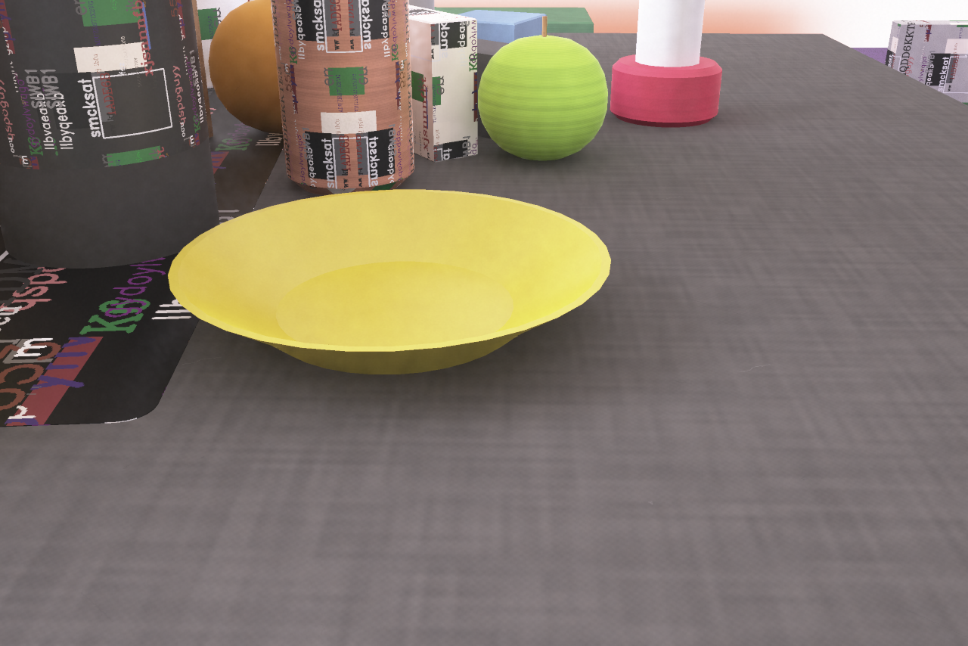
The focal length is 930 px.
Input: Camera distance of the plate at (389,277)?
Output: It's roughly 0.350 meters from the lens.
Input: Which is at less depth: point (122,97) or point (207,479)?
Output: Point (207,479) is closer.
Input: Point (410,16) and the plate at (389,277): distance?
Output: That's roughly 0.208 meters.
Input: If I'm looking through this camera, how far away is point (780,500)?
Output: 0.231 meters or so.
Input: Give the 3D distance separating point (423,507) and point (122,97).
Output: It comes to 0.214 meters.
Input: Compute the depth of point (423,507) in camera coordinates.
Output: 0.228 meters or so.
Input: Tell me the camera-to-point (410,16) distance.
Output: The camera is 0.498 meters from point (410,16).
